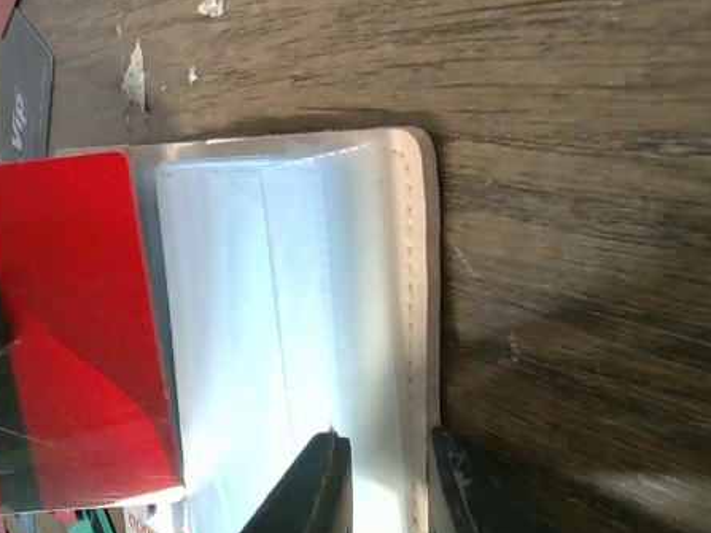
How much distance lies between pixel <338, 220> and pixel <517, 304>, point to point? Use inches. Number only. 1.2
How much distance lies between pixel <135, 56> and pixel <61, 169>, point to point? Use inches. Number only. 1.5
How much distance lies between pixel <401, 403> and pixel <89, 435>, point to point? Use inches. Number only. 3.6
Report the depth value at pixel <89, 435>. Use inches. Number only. 6.0
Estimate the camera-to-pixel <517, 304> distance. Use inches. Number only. 3.3
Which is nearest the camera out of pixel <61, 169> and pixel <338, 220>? pixel <338, 220>
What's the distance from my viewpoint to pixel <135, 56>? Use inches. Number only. 6.2
